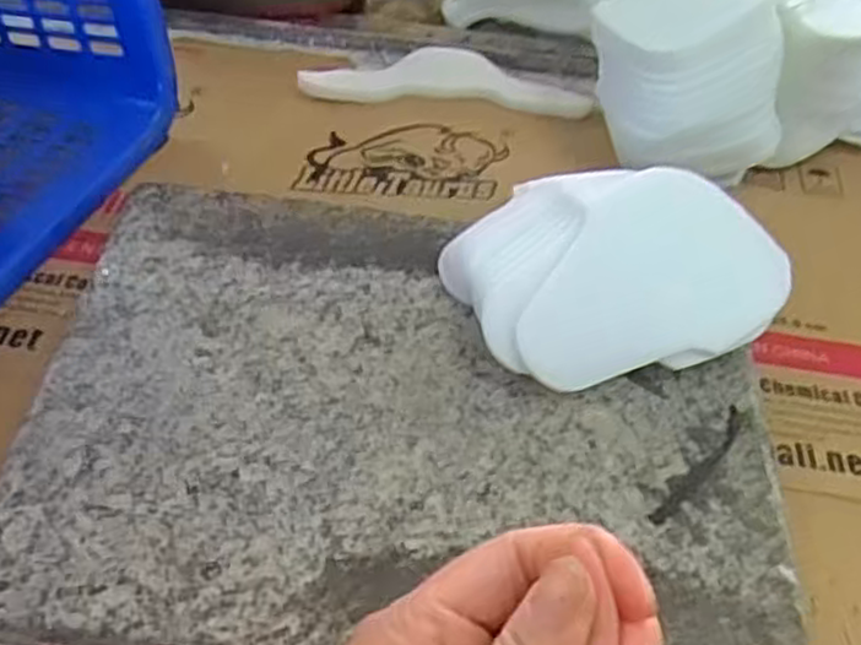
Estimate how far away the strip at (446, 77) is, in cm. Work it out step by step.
Endpoints: (297, 77), (594, 98)
Physical span ~ 24.1 cm
Span in the image = sqrt((594 - 297)**2 + (98 - 77)**2) = 298 px
Focal length ~ 880 px
Distance = focal length * physical span / span in the image = 880 * 24.1 / 298 = 71.2 cm
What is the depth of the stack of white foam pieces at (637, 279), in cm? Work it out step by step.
Endpoints: (451, 295), (766, 230)
Physical span ~ 19.3 cm
Span in the image = sqrt((766 - 451)**2 + (295 - 230)**2) = 322 px
Distance = focal length * physical span / span in the image = 880 * 19.3 / 322 = 52.7 cm
